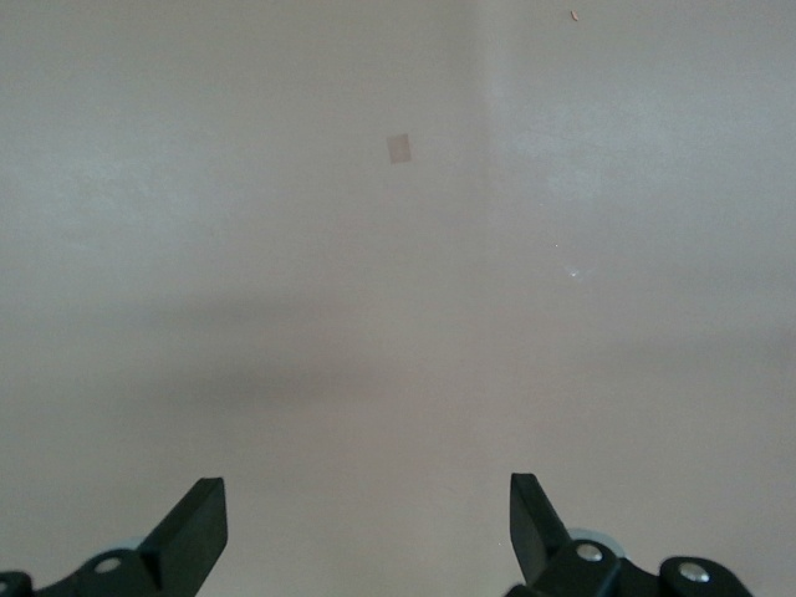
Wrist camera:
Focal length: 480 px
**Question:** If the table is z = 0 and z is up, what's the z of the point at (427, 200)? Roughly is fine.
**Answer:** Around 0 inches

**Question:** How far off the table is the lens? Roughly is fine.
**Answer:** Around 22 inches

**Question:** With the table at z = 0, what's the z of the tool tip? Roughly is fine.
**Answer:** Around 16 inches

